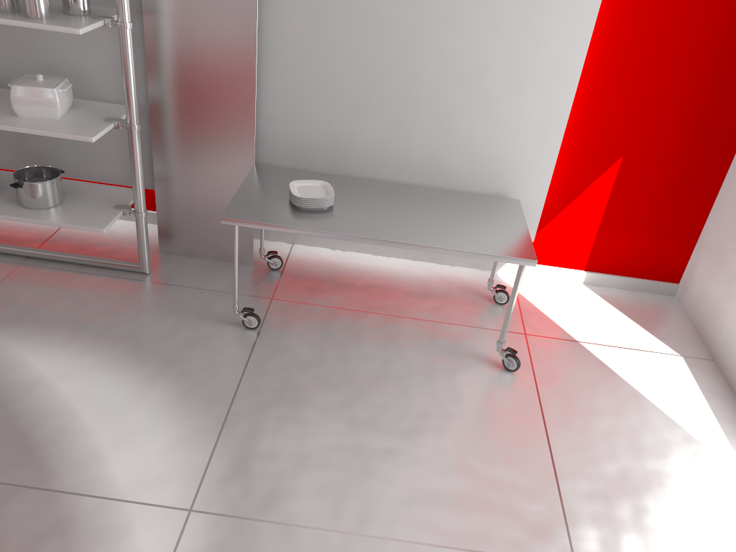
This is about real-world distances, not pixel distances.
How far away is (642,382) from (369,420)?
5.15 feet

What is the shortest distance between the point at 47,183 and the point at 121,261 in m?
0.60

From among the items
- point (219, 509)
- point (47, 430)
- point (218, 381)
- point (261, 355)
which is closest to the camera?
point (219, 509)

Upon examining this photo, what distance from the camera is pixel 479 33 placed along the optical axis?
3.28m

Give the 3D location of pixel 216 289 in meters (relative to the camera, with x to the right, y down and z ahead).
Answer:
(-0.89, 0.08, 3.77)

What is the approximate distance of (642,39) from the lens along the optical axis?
3508 mm

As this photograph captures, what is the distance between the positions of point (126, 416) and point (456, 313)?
1.94 meters

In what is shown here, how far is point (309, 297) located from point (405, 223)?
87cm

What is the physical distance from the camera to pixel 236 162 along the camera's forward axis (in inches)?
145

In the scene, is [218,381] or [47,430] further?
[218,381]

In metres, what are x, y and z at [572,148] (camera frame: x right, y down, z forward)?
(1.24, -0.77, 3.85)

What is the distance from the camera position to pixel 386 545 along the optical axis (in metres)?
2.44

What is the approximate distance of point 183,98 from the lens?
11.5ft

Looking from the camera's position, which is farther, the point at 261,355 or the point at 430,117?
the point at 430,117

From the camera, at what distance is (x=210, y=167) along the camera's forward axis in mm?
3712

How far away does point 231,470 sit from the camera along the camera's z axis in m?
2.65

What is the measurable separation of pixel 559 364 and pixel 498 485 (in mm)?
1006

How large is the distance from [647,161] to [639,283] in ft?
2.83

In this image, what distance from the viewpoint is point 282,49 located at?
3.40 meters

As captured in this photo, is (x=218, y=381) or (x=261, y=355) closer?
(x=218, y=381)

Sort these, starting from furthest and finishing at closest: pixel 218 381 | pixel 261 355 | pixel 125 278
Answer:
pixel 125 278, pixel 261 355, pixel 218 381

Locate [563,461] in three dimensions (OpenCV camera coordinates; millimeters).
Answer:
(892, 847, 2904)

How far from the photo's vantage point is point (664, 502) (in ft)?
9.07
